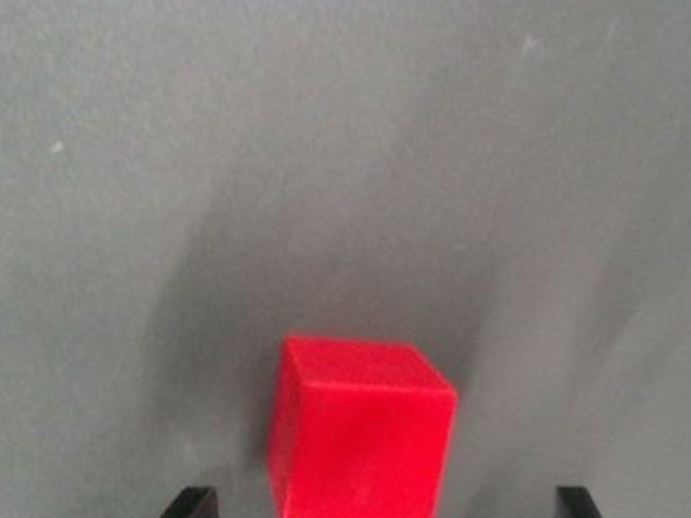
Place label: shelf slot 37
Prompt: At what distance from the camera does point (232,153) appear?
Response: 6 in.

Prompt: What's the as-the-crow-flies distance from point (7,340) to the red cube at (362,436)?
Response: Looks like 3 in.

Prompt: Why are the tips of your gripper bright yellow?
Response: They aren't yellow; they're black.

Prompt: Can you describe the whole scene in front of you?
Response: A bright red block sits on a plain grey surface, near the bottom of my view. The dark tips of my gripper show at the bottom edge, one on each side of the block. Soft shadows fall across the surface, which also has a few small pale specks.

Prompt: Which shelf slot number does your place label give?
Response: The label gives shelf slot 37.

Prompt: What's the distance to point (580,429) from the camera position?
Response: That's 7 in.

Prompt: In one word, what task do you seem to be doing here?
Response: Grasping

